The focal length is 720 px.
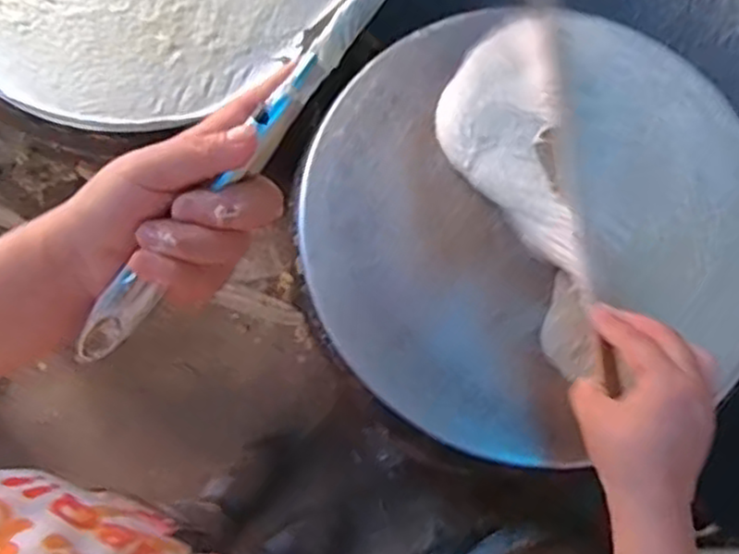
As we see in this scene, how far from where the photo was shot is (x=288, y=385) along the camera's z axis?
4.579 feet

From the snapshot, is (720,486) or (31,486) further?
(720,486)

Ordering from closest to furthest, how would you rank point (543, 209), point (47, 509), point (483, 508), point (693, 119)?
point (47, 509) → point (543, 209) → point (693, 119) → point (483, 508)

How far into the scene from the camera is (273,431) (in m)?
1.39

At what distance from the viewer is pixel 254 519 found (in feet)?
4.43

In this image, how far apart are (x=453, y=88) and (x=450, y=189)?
85 millimetres

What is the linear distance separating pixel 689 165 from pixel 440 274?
0.23 meters

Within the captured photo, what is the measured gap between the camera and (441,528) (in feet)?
4.42

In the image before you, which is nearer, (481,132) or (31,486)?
(31,486)

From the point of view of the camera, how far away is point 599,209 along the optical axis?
0.55 metres

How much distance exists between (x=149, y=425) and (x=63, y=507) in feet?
3.90

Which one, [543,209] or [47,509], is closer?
[47,509]

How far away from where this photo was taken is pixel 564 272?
0.54 m

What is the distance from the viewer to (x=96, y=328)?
354 millimetres

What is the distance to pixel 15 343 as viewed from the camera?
1.190 feet

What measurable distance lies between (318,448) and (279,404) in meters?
0.11

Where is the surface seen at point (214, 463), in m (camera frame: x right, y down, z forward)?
(-0.298, 0.360, 1.408)

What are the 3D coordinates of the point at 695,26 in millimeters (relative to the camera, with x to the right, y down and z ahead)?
(325, -250, 704)

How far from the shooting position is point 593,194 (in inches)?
21.72

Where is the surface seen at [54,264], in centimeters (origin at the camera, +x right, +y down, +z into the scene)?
(-14.9, -0.6, 34.7)

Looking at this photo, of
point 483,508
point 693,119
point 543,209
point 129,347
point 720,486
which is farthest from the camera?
point 129,347

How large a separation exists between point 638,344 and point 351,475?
3.257ft

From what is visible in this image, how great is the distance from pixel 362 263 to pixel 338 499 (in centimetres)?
90.8
